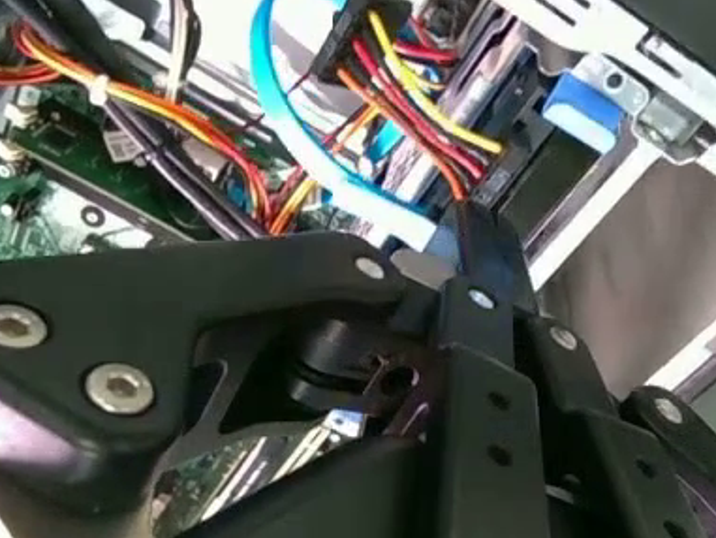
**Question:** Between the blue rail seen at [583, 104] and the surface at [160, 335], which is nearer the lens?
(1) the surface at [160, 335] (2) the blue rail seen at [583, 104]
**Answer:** 1

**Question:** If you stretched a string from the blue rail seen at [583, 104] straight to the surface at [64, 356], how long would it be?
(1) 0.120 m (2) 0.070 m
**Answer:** 1

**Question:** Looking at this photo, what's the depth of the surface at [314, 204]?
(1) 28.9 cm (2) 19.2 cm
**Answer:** 1

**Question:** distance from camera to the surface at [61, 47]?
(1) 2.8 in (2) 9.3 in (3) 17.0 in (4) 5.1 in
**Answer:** 2

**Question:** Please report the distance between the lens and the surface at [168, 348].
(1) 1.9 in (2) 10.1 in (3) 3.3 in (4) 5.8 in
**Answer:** 3

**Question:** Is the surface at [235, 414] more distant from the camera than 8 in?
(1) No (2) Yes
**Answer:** 1

